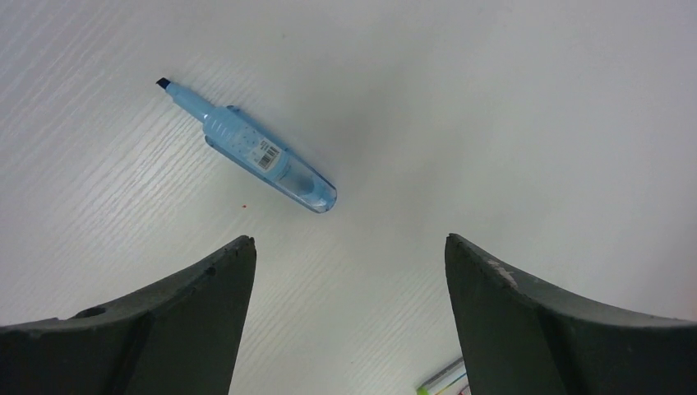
**Question:** Does the blue highlighter located at column 238, row 137 sit on the left-hand side of the gripper in this picture? (Y/N)
**Answer:** Y

**Question:** If the gripper moves 20 cm in the direction it points, is it still short of the blue highlighter located at column 238, row 137, or not? (Y/N)
**Answer:** N

